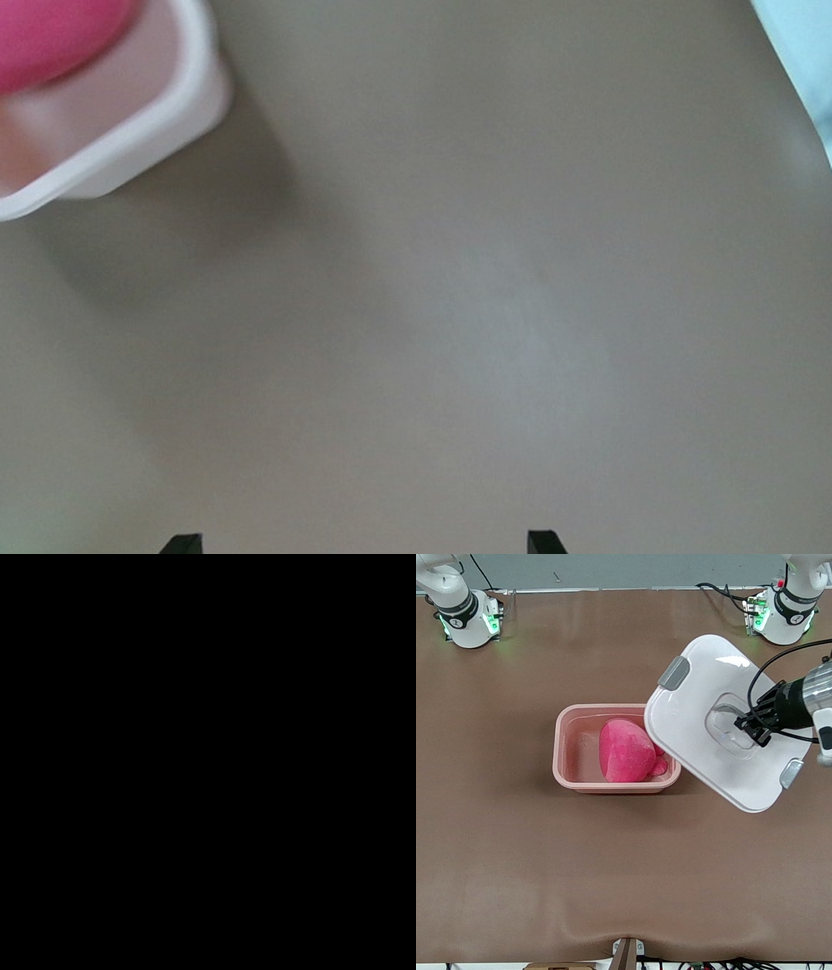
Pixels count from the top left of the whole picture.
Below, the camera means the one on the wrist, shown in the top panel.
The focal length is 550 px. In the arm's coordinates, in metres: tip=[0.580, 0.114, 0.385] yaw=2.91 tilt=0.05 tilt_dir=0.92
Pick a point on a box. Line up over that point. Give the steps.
Box: at (131, 135)
Where the gripper would land: (395, 339)
Error right in the image ≈ -0.173 m
Error up in the image ≈ 0.167 m
Image right, in the arm's axes = (cos(yaw), sin(yaw)) = (cos(2.91), sin(2.91)) = (-0.973, 0.230)
Image up, in the arm's axes = (-sin(yaw), cos(yaw)) = (-0.230, -0.973)
Move = error right × image right + error up × image up = -0.173 × (-0.973, 0.230) + 0.167 × (-0.230, -0.973) = (0.130, -0.202) m
Target = tip + move = (0.580, 0.114) + (0.130, -0.202) = (0.710, -0.088) m
Length of the move = √(0.130² + (-0.202)²) = 0.240 m
Lined up before moving (within 0.02 m)? 0.240 ≥ 0.02, so no
